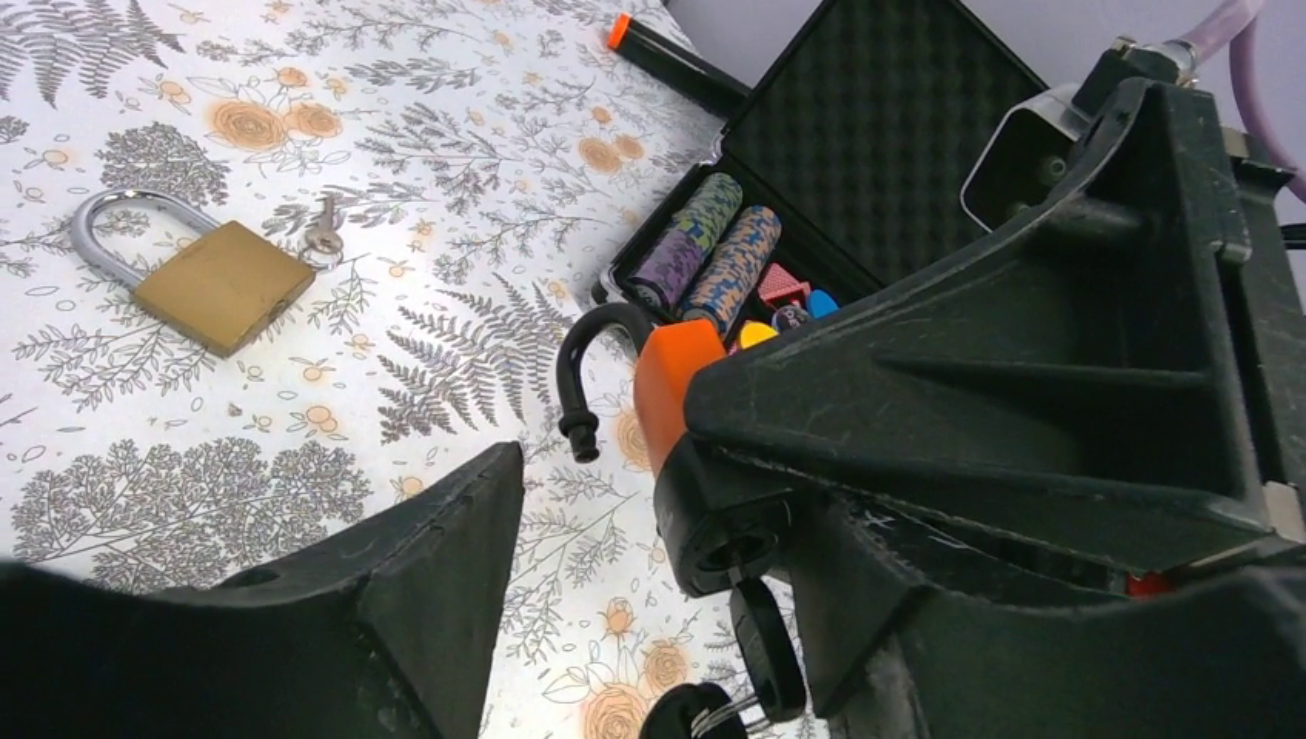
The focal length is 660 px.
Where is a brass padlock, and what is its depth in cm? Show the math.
Pixel: (219, 291)
Opposite edges: (85, 203), (275, 317)
Apparent size = sqrt((275 - 85)^2 + (317 - 203)^2) = 222 px
Physical size: about 10.6 cm
Depth = focal length * physical size / apparent size = 660 * 10.6 / 222 = 31.5 cm
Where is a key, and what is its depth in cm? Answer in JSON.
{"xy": [324, 239], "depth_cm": 39.0}
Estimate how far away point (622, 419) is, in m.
0.44
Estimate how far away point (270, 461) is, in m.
0.32
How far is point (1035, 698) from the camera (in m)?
0.05
